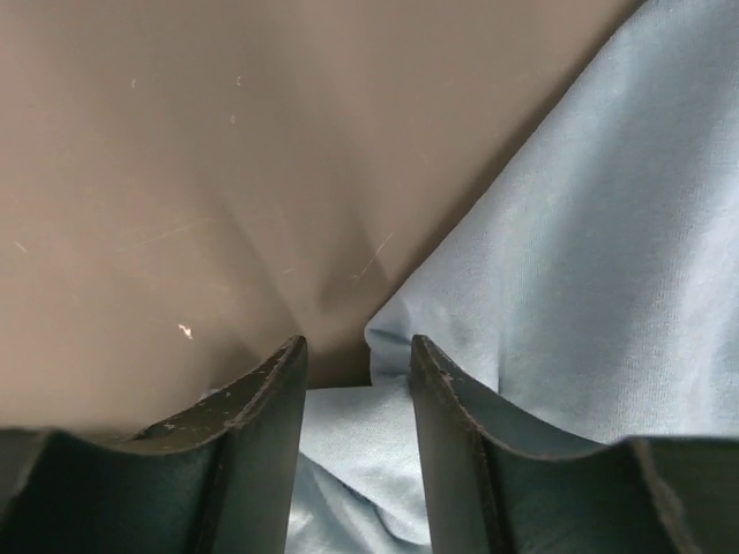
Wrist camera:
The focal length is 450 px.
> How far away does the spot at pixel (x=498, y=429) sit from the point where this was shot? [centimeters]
7.5cm
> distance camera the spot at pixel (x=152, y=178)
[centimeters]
14.0cm
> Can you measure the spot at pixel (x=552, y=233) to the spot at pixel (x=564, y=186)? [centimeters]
1.6cm
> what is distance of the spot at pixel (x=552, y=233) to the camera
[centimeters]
15.1cm
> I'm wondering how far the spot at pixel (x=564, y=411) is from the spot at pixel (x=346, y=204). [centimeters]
10.5cm
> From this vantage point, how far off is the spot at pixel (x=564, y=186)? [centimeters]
14.3cm
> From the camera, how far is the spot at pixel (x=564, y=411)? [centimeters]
16.0cm
